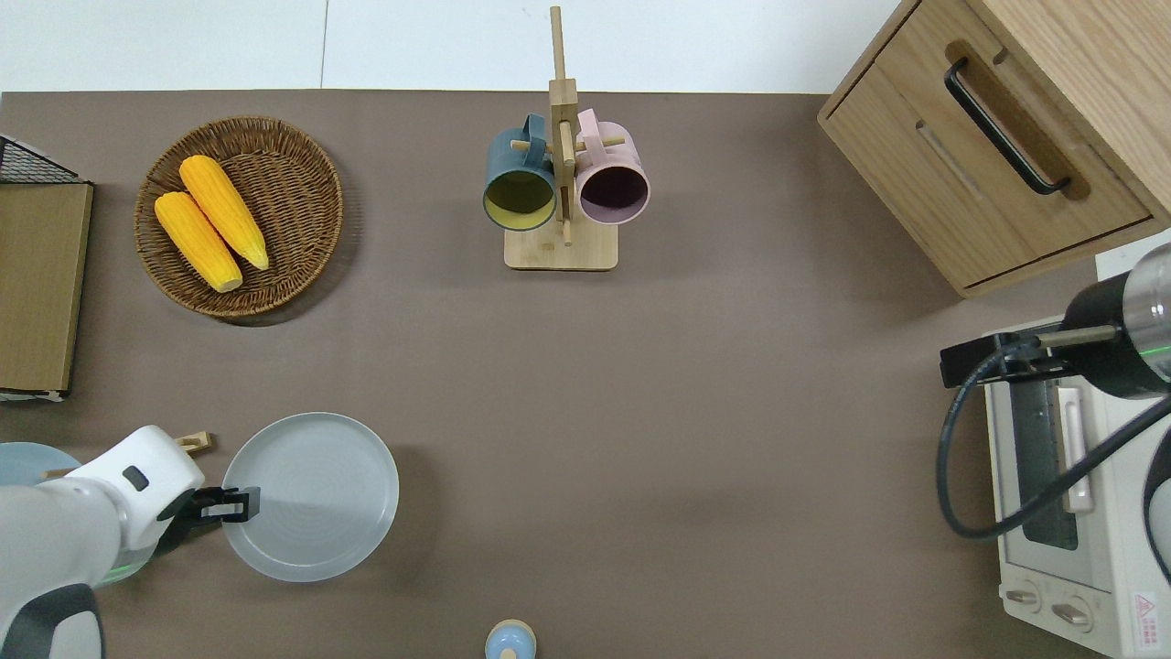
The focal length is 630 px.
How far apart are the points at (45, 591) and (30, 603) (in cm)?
1.3
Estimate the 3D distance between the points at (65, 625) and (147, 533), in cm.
9.2
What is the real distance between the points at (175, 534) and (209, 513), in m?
0.04
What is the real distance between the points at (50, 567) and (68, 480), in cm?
8.0
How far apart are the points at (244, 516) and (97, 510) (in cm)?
16.0
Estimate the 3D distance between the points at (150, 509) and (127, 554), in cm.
3.4
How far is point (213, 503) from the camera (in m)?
0.59
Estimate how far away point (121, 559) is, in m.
0.48
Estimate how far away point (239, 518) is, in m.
0.60
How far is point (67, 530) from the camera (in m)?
0.42
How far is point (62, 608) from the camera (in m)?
0.41
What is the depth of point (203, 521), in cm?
58.3
